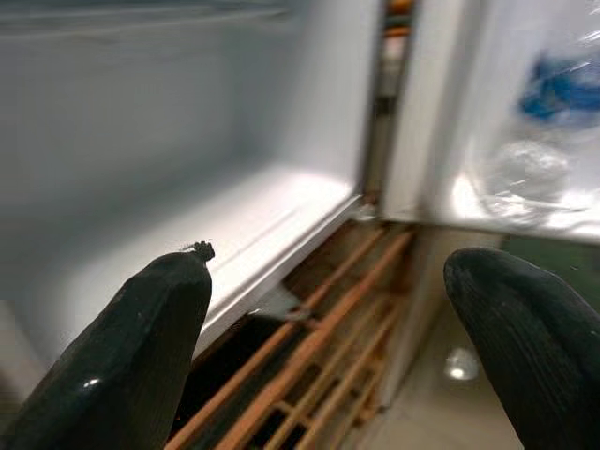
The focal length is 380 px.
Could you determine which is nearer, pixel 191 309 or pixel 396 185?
pixel 191 309

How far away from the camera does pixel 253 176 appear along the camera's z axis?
1.510ft

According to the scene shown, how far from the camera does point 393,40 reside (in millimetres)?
362

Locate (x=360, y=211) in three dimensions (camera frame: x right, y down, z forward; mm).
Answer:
(68, -17, 465)

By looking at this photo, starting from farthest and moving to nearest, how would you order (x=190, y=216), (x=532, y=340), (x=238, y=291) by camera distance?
1. (x=190, y=216)
2. (x=238, y=291)
3. (x=532, y=340)

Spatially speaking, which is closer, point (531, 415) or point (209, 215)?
point (531, 415)

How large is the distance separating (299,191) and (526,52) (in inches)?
9.69

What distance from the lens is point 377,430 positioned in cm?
85.4

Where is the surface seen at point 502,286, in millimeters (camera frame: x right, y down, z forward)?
(40, 12, 77)

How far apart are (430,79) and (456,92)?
2.5 centimetres

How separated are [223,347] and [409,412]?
730mm

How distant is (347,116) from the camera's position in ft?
1.384

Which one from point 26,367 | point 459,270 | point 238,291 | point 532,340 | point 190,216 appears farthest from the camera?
point 190,216

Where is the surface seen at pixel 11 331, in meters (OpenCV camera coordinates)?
(-0.137, 0.049, 0.178)

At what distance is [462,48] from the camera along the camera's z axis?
32.0 cm

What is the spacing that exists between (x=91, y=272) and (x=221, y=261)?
0.108 m

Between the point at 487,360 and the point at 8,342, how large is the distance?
0.651 feet

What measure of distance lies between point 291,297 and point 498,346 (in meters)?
0.289

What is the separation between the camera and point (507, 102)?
0.308 m

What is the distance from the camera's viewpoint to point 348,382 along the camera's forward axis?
511 millimetres

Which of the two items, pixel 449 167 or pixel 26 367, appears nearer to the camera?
pixel 26 367

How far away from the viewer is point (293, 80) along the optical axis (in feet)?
1.426

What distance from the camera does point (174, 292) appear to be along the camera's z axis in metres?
0.074
